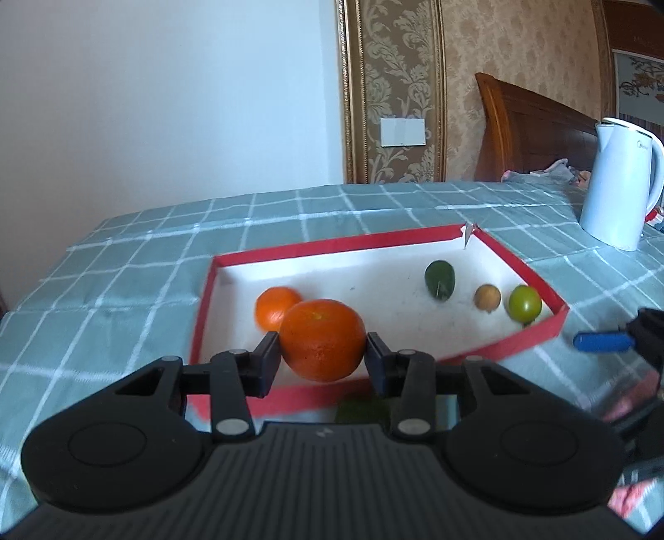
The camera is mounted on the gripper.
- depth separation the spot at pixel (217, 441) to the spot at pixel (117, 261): 13.3 inches
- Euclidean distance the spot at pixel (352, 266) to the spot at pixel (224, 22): 29.7 inches
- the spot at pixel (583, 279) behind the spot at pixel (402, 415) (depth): 9.0 inches
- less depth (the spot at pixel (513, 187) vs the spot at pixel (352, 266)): the spot at pixel (352, 266)
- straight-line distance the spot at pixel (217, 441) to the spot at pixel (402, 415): 1.7 inches
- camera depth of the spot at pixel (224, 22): 23.9 inches
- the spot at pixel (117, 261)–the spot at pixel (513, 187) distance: 33.9 inches
